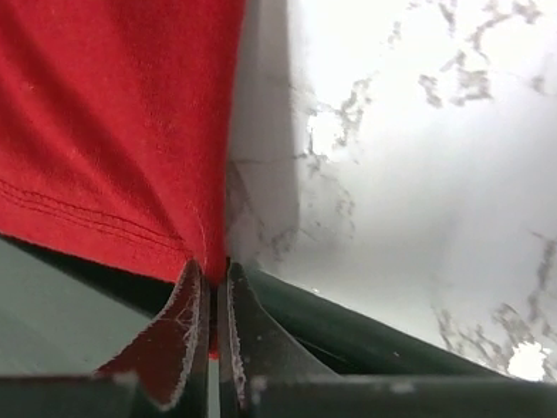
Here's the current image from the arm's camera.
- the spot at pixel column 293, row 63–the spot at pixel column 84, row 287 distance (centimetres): 11.6
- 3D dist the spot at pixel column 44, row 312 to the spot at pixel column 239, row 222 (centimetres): 10.8
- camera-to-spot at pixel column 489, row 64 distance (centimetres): 10.1
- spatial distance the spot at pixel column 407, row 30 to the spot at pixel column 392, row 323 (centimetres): 6.7
